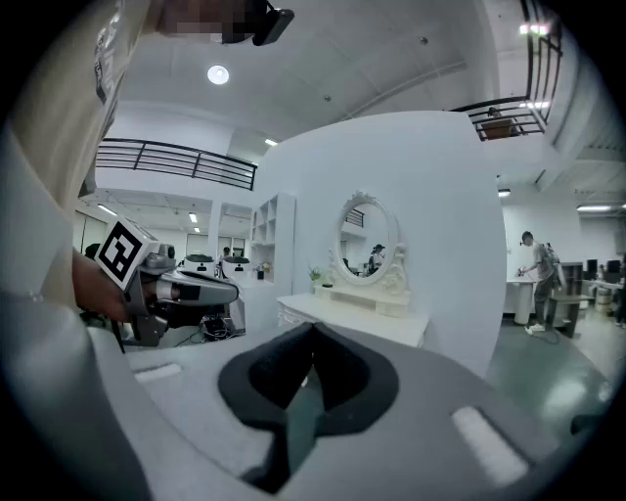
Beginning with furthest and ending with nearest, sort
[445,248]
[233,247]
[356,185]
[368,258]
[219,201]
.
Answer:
[233,247] > [219,201] > [356,185] > [368,258] > [445,248]

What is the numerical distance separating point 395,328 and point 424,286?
35.5 cm

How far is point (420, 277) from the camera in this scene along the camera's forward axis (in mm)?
785

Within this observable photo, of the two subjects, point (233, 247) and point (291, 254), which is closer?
point (291, 254)

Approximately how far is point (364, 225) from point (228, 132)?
5.24 m

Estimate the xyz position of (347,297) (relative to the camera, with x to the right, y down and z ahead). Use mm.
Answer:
(258, 361, 1054)

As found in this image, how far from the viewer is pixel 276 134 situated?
13.601ft

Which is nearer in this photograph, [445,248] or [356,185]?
[445,248]

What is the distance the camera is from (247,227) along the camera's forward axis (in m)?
4.91

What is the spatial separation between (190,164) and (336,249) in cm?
413.0

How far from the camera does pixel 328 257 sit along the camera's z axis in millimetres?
1390

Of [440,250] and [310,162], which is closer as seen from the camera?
[440,250]

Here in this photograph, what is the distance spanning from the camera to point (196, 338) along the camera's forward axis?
1.50 meters

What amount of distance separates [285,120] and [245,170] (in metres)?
2.13

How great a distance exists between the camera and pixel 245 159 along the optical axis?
395.0cm

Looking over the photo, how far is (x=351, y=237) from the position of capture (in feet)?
4.01

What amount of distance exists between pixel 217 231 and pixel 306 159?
2607mm

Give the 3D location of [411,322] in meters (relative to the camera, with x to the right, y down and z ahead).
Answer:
(0.520, 0.387, 0.650)

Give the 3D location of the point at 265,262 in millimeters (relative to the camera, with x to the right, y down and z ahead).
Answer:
(-686, 189, 2055)

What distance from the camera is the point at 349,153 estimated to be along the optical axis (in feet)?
4.18

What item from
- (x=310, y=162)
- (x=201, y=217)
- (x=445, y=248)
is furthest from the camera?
(x=201, y=217)

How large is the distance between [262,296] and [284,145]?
273.3 centimetres

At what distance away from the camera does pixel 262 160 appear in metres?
3.45
